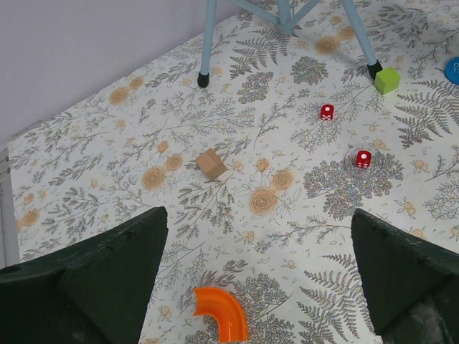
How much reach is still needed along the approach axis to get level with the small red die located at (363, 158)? That'd be 19.2 centimeters.
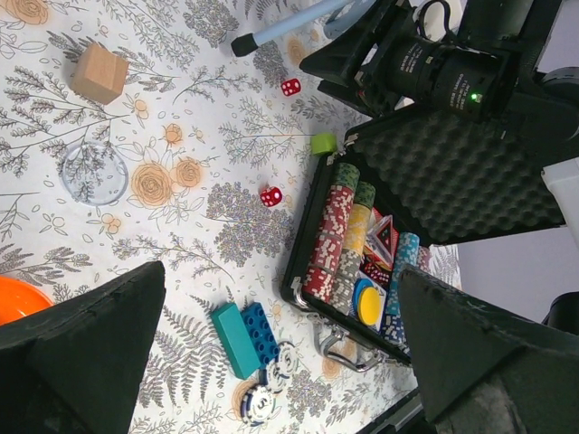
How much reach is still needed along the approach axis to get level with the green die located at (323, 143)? That'd be 32.4 centimeters.
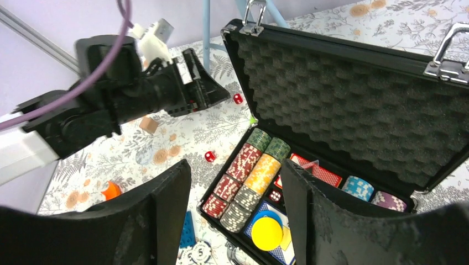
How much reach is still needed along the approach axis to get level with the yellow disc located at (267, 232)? That'd be 4.2 centimeters.
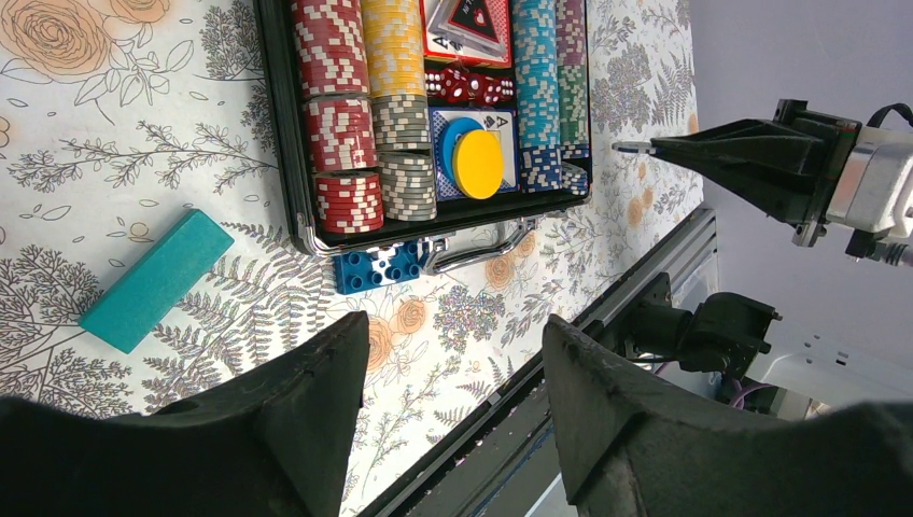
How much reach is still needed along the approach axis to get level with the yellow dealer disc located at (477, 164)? That'd be 19.0 centimeters.
